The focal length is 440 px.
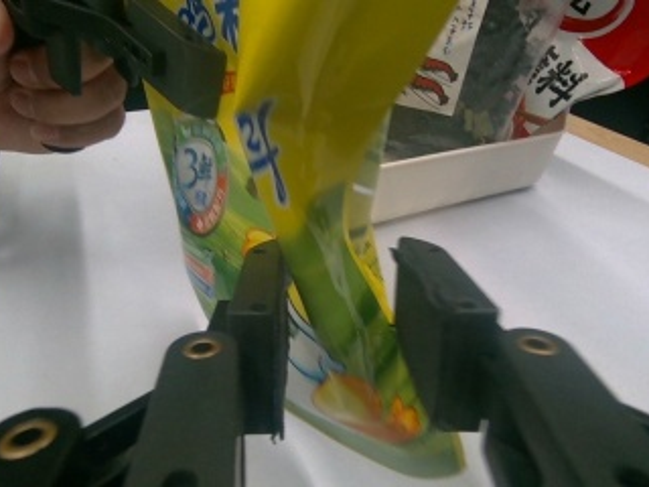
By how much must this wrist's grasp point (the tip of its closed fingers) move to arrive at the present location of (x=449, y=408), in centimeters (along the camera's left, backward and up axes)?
(-1.8, 3.4, -2.3)

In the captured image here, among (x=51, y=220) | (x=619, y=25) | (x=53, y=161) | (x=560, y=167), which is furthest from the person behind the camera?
(x=560, y=167)

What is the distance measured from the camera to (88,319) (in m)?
0.228

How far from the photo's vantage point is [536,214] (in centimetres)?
32.6

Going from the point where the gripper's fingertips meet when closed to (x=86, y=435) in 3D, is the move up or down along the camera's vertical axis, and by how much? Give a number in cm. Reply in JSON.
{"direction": "down", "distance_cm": 2.0}

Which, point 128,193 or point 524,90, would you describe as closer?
point 524,90

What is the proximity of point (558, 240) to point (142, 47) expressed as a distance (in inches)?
10.84

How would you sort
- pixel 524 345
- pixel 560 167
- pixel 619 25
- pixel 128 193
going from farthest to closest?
pixel 560 167, pixel 128 193, pixel 619 25, pixel 524 345

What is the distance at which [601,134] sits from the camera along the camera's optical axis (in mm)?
491

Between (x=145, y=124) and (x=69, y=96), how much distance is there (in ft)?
0.746

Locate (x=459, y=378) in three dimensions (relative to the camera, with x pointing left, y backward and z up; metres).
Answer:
(-0.023, -0.076, -0.023)

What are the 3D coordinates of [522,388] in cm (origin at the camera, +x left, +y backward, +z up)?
(-2.6, -5.9, -1.9)

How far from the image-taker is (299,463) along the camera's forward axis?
0.574 feet

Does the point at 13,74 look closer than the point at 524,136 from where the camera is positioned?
Yes

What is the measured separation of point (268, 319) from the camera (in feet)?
0.243

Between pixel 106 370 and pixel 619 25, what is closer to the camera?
pixel 106 370

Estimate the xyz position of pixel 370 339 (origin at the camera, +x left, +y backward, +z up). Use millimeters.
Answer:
(-11, -107, -23)

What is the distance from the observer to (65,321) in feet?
0.741

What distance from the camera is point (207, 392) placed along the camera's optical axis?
0.195ft

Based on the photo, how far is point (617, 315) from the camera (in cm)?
24.8

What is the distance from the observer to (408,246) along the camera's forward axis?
98mm

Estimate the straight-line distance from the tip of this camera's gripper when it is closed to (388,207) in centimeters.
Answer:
18.5

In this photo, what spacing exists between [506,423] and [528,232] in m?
0.268

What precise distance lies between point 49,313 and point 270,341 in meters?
0.210

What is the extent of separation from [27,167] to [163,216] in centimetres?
14.5

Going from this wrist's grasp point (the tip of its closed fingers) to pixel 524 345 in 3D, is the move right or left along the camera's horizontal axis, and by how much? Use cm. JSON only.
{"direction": "right", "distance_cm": 2.6}

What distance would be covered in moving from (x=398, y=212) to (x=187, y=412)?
0.841 feet
